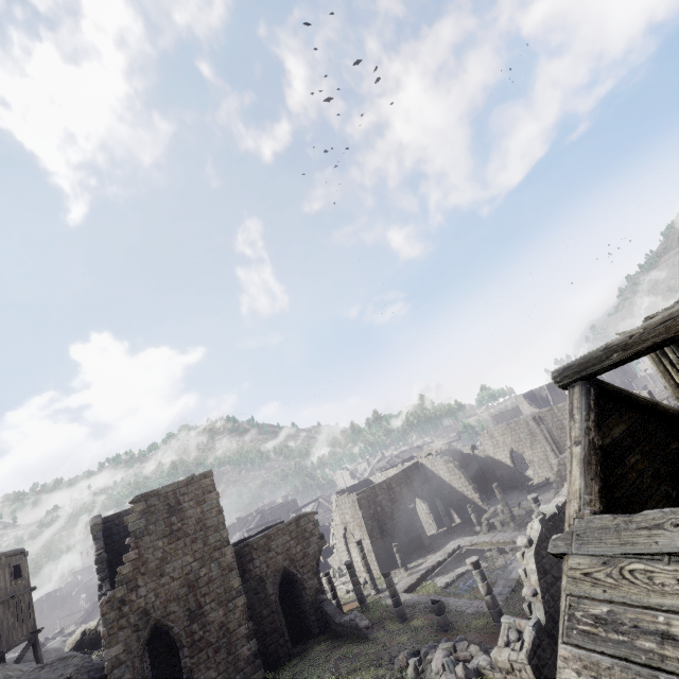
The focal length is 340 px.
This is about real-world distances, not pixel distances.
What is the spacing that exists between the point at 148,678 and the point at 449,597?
1621cm

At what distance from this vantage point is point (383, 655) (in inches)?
608

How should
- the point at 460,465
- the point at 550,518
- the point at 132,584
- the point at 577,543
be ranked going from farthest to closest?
the point at 460,465
the point at 132,584
the point at 550,518
the point at 577,543

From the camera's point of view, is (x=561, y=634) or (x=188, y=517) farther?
(x=188, y=517)

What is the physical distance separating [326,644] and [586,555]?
66.1 ft

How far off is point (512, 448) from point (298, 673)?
32.8 m

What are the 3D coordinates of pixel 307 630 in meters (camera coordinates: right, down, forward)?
(-2.08, 18.72, 21.83)

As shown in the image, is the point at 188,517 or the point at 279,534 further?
the point at 279,534

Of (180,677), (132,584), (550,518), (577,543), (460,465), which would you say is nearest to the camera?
(577,543)

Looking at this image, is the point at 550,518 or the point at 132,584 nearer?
the point at 550,518

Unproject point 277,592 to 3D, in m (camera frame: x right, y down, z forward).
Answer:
(-3.60, 14.70, 19.72)

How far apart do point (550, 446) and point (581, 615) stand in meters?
39.5

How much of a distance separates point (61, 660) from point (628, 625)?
2730cm

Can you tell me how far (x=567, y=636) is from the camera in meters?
3.50

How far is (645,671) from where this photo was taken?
288 centimetres

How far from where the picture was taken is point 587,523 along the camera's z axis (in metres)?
4.10

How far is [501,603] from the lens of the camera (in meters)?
18.1

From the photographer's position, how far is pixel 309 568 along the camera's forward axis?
69.6 feet

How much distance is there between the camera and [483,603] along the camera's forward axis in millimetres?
18766

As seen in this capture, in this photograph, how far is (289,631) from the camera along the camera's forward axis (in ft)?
71.5

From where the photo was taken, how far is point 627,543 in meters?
3.60

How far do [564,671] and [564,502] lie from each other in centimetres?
1598

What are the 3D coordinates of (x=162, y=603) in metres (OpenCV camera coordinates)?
(-8.50, 12.68, 16.33)
